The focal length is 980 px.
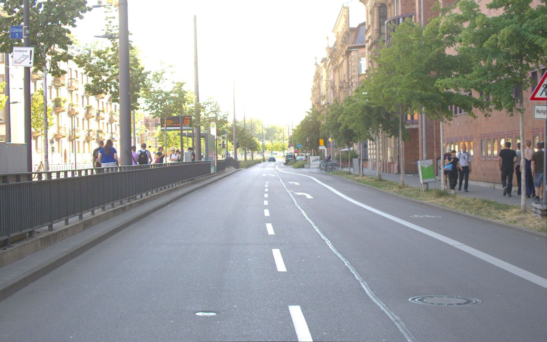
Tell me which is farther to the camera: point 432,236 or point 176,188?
point 176,188

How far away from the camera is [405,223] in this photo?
22.2 m

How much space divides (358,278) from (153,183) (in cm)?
1747

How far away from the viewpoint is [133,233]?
1920 cm

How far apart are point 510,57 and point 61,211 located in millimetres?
11598

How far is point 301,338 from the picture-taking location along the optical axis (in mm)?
8376

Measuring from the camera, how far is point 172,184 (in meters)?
35.0

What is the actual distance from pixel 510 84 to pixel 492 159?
1681cm

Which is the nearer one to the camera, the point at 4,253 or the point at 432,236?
the point at 4,253

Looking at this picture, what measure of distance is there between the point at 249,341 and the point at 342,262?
6213mm

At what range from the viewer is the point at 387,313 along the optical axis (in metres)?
9.84

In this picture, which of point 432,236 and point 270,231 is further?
point 270,231

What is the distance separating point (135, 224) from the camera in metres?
20.7

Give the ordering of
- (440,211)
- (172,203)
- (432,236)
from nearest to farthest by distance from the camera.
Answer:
(432,236)
(440,211)
(172,203)

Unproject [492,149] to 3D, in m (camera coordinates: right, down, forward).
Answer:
(9.03, -0.72, 39.89)

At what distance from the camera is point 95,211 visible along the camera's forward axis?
1921 centimetres

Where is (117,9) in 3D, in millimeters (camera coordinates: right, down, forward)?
(-4873, -4964, 30899)

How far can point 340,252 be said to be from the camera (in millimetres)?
15736

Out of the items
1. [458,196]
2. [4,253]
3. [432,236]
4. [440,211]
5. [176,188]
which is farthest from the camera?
[176,188]

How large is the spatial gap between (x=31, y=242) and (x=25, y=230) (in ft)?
1.20

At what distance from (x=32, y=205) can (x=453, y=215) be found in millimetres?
14337

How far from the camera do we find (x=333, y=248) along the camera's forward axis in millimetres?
16278

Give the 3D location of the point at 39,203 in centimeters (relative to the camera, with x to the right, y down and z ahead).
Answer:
(-343, 53, 1442)
